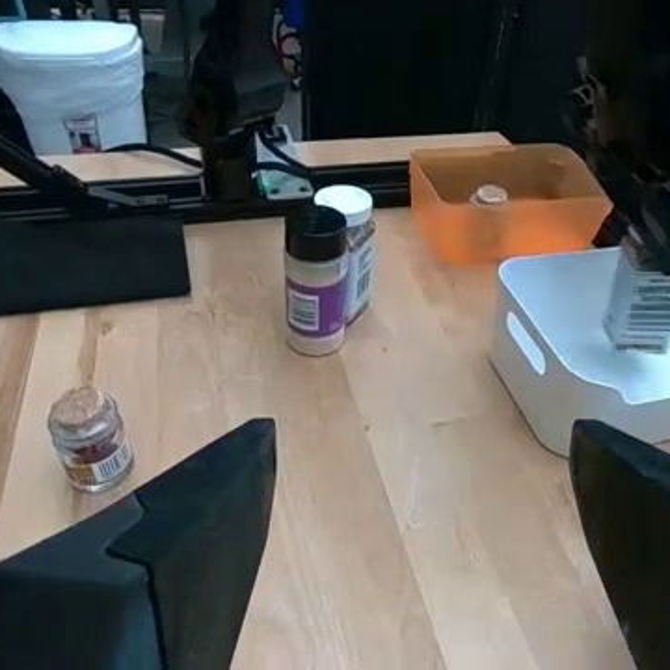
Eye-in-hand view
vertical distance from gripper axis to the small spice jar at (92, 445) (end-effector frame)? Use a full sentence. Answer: Relative to where the jaws point in the wrist view, the small spice jar at (92, 445) is 0.124 meters down.
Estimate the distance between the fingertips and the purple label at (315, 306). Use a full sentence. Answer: The separation between the fingertips and the purple label at (315, 306) measures 0.347 meters.
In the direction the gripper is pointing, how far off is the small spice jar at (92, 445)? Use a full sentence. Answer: For the fingertips to be even with the small spice jar at (92, 445), the arm must advance 0.207 meters.
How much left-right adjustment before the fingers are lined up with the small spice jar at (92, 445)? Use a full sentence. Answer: To line the gripper up with the small spice jar at (92, 445), it needs to move 0.170 meters left.
